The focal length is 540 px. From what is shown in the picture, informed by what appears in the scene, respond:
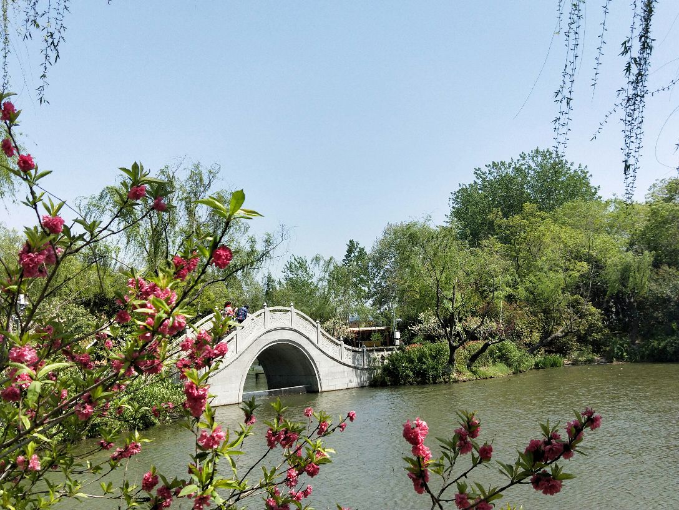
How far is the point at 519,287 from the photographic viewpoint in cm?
2488

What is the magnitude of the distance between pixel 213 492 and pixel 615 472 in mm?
7331

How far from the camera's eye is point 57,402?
2264 millimetres

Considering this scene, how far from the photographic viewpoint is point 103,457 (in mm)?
8820

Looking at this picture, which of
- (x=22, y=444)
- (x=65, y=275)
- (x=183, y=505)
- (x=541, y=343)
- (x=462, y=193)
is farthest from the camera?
(x=462, y=193)

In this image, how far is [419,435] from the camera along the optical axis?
2.55 meters

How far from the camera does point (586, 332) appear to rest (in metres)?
25.0

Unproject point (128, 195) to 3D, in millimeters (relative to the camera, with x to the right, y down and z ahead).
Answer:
(-879, -246, 2244)

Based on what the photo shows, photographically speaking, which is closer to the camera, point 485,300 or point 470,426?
point 470,426

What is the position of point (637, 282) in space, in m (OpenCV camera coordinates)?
(13.05, 1.19, 23.55)

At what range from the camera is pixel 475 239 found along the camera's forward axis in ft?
128

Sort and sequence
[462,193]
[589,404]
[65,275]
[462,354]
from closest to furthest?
[589,404], [65,275], [462,354], [462,193]

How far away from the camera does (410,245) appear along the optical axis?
2098 cm

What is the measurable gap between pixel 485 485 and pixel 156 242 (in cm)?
1259

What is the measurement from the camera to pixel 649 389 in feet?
49.5

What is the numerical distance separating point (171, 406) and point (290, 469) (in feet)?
3.90

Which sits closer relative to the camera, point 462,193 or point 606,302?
point 606,302

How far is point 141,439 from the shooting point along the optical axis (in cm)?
337

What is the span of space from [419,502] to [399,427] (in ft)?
14.7

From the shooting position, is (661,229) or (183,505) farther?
(661,229)

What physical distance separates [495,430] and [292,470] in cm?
855

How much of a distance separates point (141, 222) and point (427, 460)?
16.0 m

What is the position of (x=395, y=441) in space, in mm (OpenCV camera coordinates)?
(1057, 3526, 10180)
